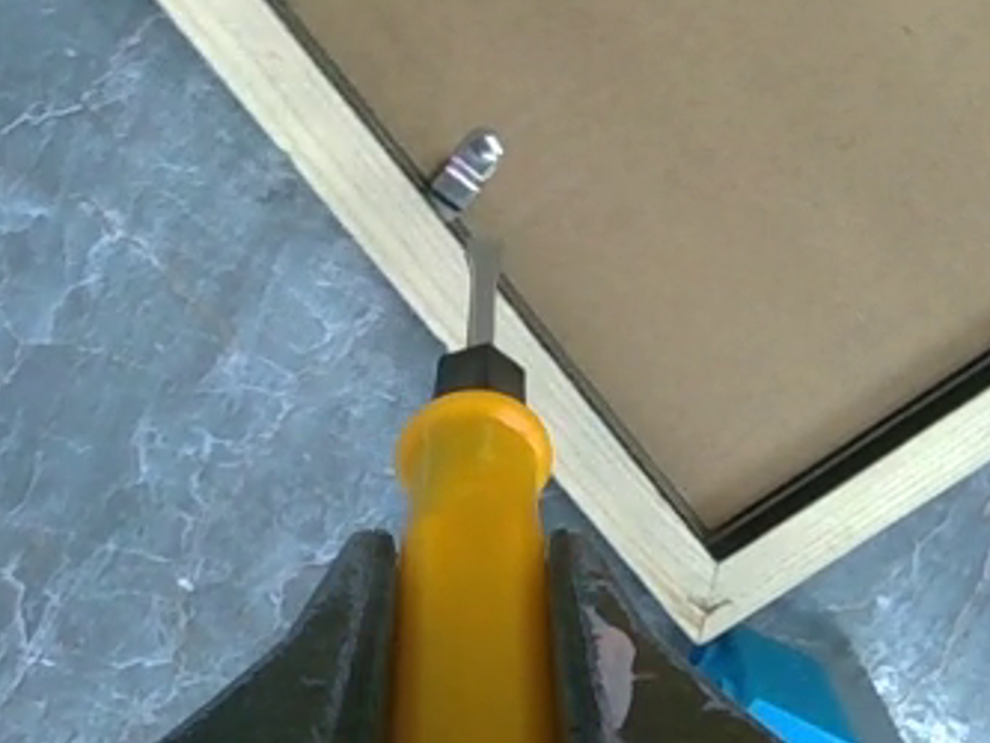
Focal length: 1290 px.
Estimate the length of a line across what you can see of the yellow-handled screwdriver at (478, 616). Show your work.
Real size ≈ 1.4 cm
Endpoints: (399, 616), (545, 616)
Apparent size = 545 − 399 = 146 px
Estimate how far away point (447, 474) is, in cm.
14.7
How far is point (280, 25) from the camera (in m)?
0.230
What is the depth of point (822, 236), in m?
0.257
